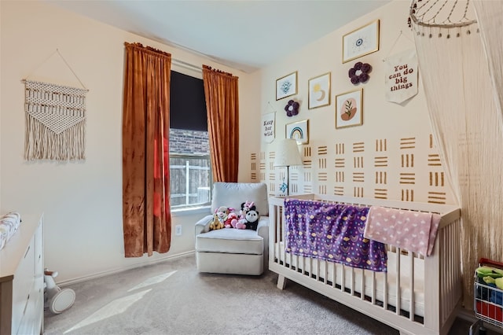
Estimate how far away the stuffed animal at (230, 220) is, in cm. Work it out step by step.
Edges: (233, 212), (226, 227)
Real span ~ 18.9 cm
Span in pixels = sqrt((233 - 226)**2 + (227 - 212)**2) = 17 px
Focal length ~ 240 px
Depth = focal length * real span / span in pixels = 240 * 18.9 / 17 = 266.8 cm
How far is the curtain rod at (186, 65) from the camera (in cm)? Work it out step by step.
Edges: (171, 60), (201, 69)
Real span ~ 38.0 cm
Span in pixels = sqrt((201 - 171)**2 + (69 - 60)**2) = 31 px
Depth = focal length * real span / span in pixels = 240 * 38.0 / 31 = 294.2 cm
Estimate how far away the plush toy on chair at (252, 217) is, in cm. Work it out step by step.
Edges: (254, 205), (249, 229)
Real span ~ 27.0 cm
Span in pixels = sqrt((254 - 249)**2 + (229 - 205)**2) = 25 px
Depth = focal length * real span / span in pixels = 240 * 27.0 / 25 = 259.2 cm
